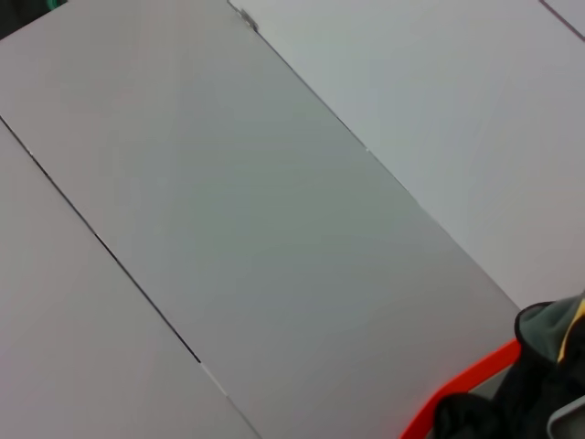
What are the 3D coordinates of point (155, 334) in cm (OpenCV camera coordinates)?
(-19.3, 15.3, 75.2)

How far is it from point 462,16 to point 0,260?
0.670m

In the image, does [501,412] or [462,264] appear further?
[462,264]

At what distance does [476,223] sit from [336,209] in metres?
0.200

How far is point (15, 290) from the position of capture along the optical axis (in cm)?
76.2

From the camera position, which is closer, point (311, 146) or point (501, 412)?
point (501, 412)

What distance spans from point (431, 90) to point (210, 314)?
16.27 inches

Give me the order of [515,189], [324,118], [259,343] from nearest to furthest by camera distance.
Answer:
[515,189]
[259,343]
[324,118]

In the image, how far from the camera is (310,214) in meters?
0.824

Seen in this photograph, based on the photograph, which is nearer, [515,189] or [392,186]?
[515,189]

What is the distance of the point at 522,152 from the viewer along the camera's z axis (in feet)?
2.000

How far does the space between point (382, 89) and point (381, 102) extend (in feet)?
0.079

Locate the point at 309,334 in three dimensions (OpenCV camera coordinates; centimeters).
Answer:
(1.5, 15.5, 76.2)

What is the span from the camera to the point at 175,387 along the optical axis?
0.730 meters

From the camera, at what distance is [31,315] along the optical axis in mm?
751

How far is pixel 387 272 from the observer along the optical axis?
79.7 centimetres

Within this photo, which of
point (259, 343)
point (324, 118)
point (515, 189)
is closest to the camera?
point (515, 189)

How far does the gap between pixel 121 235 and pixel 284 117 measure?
310 millimetres

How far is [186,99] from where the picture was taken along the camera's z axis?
888mm

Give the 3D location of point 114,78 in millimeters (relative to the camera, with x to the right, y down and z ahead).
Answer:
(-295, -230, 895)

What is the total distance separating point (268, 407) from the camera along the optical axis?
2.387ft

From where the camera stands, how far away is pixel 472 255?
0.803 m

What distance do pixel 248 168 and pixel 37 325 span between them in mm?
363
